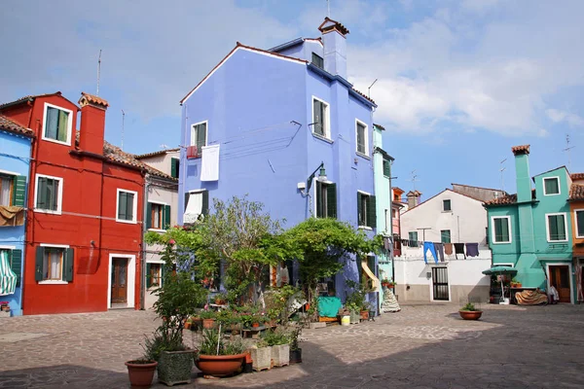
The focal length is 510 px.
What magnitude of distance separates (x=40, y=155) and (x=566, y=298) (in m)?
29.2

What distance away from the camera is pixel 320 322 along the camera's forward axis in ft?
57.5

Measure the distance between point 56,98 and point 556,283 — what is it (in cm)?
2881

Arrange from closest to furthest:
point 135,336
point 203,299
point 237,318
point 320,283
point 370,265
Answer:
1. point 203,299
2. point 237,318
3. point 135,336
4. point 320,283
5. point 370,265

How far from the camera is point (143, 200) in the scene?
2509 centimetres

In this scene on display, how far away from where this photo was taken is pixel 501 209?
32719 millimetres

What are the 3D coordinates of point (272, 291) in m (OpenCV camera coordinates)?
(-0.62, 3.02, 15.90)

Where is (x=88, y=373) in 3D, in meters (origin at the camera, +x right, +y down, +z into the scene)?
(-3.65, 3.21, 9.12)

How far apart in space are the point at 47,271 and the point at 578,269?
1101 inches

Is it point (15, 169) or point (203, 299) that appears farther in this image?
point (15, 169)

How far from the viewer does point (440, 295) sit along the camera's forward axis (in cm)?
3422

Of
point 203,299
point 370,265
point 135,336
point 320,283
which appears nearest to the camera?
point 203,299

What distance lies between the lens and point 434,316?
72.5 ft

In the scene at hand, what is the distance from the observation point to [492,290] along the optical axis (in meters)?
31.7

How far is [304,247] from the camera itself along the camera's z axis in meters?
17.3

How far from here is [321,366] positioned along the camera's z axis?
1024cm

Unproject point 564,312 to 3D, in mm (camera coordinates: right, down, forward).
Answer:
(12855, 5588, 24109)

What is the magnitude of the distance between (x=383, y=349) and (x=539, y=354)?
3.54 metres

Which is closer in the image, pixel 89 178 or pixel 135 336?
pixel 135 336

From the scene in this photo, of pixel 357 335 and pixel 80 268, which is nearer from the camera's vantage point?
pixel 357 335

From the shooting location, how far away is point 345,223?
61.3ft

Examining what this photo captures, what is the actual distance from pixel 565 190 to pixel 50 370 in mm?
30136

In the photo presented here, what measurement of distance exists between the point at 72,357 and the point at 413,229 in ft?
110
